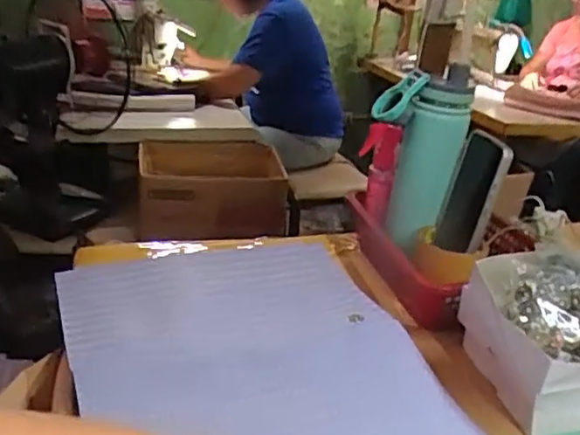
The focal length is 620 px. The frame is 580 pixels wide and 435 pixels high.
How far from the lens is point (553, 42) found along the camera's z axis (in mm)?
2267

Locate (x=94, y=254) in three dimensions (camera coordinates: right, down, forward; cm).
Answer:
(-23.2, 4.4, 73.9)

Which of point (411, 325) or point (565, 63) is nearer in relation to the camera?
point (411, 325)

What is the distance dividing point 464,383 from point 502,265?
117mm

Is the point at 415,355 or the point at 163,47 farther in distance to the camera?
the point at 163,47

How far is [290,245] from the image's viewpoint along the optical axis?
0.793 m

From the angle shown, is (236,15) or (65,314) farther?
(236,15)

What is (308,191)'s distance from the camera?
200.8cm

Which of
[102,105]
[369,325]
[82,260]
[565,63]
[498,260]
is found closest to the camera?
[498,260]

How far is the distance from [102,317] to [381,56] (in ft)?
6.689

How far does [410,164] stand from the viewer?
767mm

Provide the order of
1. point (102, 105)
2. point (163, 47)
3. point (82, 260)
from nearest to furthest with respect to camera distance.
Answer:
point (82, 260)
point (102, 105)
point (163, 47)

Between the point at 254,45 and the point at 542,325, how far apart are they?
1.271 m

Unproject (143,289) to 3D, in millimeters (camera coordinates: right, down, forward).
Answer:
(-161, 79, 682)

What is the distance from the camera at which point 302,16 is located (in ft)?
5.361

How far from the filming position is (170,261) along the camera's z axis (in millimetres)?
757

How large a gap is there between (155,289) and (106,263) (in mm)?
86

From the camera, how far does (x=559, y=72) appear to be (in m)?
2.192

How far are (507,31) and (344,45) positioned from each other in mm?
625

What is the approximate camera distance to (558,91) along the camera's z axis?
1.985 m

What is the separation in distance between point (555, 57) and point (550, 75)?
0.068 meters

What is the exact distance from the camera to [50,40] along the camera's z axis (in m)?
1.241

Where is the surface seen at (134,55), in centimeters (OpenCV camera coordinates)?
(-47.0, -48.8, 187.2)
